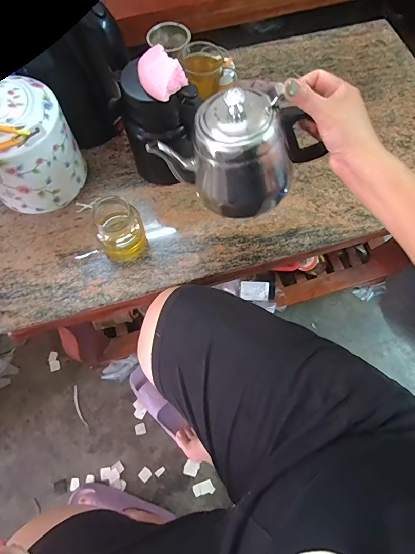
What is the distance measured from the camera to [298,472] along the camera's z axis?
355 millimetres

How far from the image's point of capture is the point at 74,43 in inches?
19.30

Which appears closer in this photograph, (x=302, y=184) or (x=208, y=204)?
(x=208, y=204)

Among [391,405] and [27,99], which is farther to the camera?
[27,99]

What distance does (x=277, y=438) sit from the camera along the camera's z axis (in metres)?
0.384

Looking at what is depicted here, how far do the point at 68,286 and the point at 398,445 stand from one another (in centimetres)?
48.0

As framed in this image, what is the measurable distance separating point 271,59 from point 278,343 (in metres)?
0.625

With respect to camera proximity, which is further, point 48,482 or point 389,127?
point 48,482

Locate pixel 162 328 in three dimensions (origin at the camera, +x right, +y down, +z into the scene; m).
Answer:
(-0.063, 0.071, 0.476)

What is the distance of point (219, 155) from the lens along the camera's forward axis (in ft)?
1.254

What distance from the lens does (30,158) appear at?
46.8 cm

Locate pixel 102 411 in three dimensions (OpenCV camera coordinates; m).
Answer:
(-0.279, 0.360, 0.913)

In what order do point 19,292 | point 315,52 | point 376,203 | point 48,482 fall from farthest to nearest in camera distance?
point 48,482, point 315,52, point 19,292, point 376,203

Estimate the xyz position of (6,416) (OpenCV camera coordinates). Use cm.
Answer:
(-53.8, 37.3, 91.6)

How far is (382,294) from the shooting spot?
3.394ft

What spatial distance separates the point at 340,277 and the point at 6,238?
0.803 m

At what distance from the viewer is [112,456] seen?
2.880 ft

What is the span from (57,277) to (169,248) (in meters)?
0.184

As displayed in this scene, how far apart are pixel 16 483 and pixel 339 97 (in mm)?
1055

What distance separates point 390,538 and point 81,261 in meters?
0.507

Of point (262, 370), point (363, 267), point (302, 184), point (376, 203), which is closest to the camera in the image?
point (376, 203)

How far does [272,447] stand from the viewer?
380 millimetres

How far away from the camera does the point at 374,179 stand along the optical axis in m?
0.367
